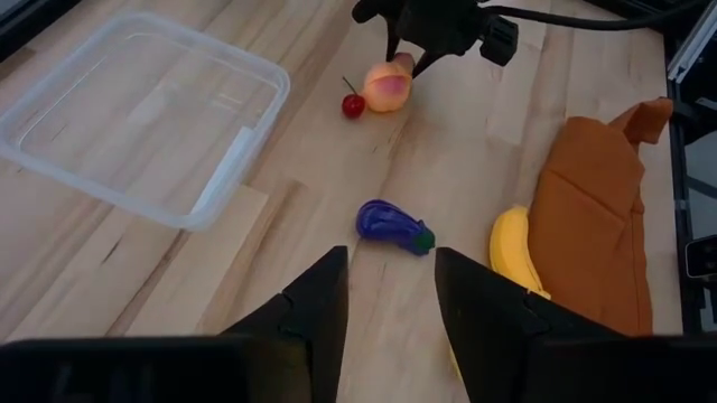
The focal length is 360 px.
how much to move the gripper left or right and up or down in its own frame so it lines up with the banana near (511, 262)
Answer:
4.9 in right; 4.1 in down
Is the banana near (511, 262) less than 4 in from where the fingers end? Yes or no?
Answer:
No
